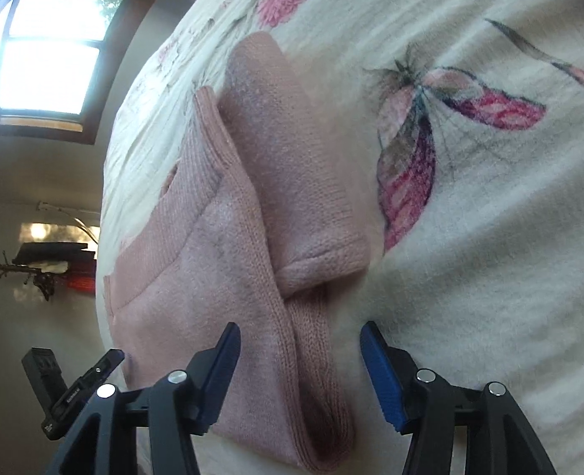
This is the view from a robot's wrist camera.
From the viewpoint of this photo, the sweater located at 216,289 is 6 inches away.
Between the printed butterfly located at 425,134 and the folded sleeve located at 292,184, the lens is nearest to the printed butterfly.
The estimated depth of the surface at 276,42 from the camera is 6 inches.
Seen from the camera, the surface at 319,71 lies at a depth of 5 inches.
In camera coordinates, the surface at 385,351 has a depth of 3 inches.
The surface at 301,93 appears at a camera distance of 5 inches.
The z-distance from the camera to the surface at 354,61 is 4 inches.
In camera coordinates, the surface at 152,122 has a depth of 17 inches.
